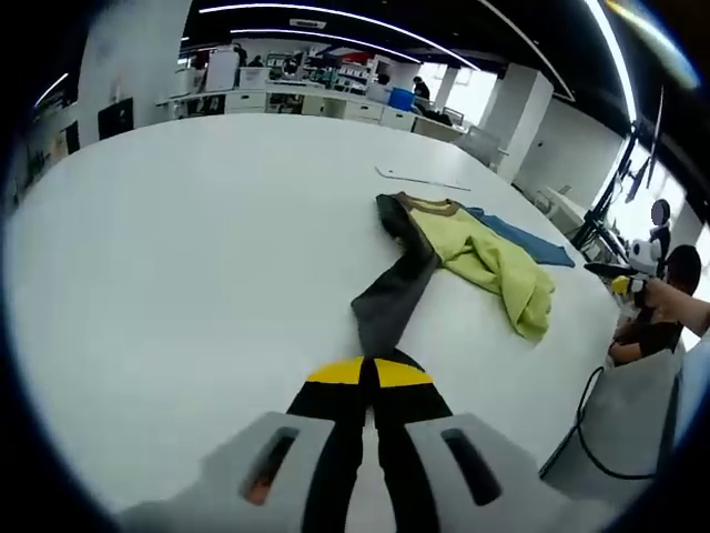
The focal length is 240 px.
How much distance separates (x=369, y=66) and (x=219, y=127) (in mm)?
5882

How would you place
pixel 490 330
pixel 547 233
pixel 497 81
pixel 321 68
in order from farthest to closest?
1. pixel 321 68
2. pixel 497 81
3. pixel 547 233
4. pixel 490 330

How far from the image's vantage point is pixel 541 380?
20.2 centimetres

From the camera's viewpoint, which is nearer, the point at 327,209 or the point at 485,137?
the point at 327,209

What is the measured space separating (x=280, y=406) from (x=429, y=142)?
1.119m

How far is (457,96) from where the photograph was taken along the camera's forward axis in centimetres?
452.5

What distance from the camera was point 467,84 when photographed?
13.772 feet

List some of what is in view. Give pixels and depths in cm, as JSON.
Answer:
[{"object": "broad white table", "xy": [168, 255], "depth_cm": 20.1}, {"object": "dark grey sleeve", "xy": [394, 293], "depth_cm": 21.6}]

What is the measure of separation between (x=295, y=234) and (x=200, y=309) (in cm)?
14.8

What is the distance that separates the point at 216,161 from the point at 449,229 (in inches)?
19.13

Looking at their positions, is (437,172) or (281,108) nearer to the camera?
(437,172)

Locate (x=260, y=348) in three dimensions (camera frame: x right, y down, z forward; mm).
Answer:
(-88, 72, 171)

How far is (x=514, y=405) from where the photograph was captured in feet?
0.573

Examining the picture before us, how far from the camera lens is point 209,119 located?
63.3 centimetres

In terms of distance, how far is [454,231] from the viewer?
377mm

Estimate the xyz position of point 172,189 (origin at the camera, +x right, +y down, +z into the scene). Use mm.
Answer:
(-339, -125, 292)

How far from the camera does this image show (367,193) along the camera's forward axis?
1.350ft

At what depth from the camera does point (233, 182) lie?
0.341 meters
